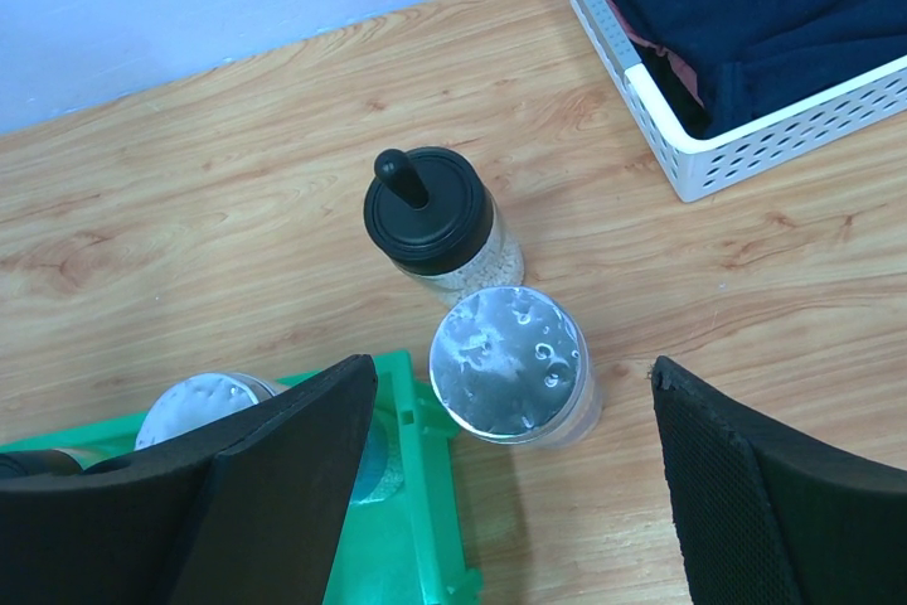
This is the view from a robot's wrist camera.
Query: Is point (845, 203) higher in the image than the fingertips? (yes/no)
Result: Yes.
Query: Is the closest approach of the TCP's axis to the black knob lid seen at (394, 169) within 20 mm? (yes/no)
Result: no
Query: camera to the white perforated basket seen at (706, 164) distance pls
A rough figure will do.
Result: Estimated at 302 mm.
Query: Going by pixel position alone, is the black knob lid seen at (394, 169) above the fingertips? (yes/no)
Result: Yes.
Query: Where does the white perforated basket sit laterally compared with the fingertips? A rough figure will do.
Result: Roughly 104 mm right for the white perforated basket.
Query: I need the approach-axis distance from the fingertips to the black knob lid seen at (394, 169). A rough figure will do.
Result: It's 110 mm.
